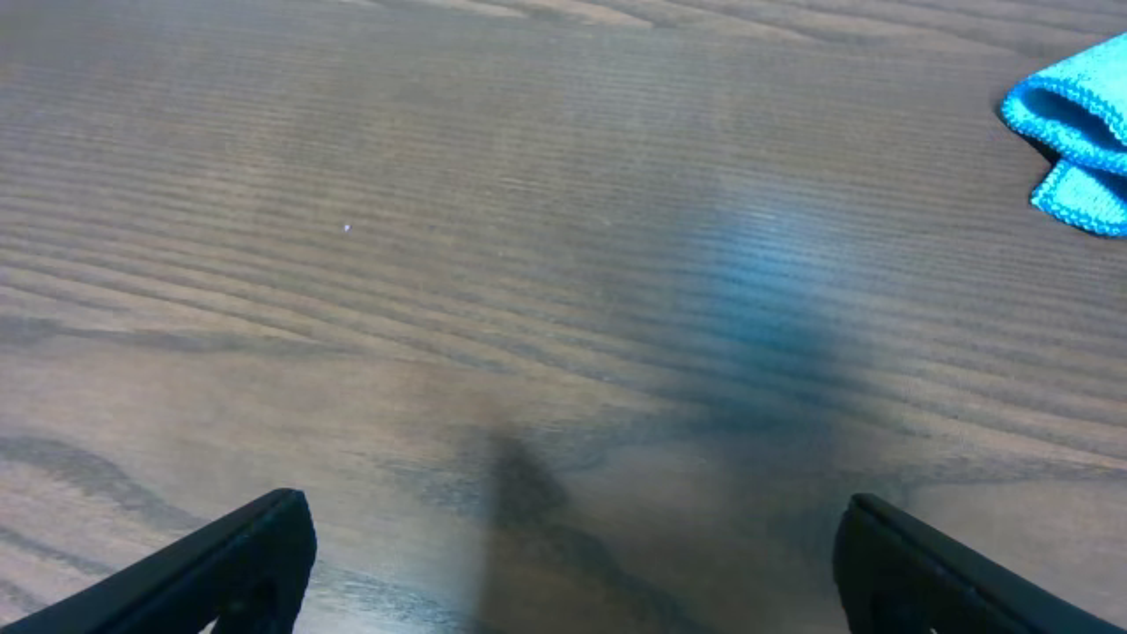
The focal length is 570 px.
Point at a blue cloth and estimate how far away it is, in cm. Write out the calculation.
Location: (1066, 106)
Opposite edges: (1064, 60), (1064, 221)
Size in pixels = 221 − 60 = 161 px
True size ≈ 5.7 cm
Distance from the camera = focal length × true size ÷ size in pixels = 570 × 5.7 ÷ 161 = 20.2 cm
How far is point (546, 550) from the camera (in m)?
0.170
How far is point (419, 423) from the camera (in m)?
0.190
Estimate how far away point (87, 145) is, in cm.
25.9
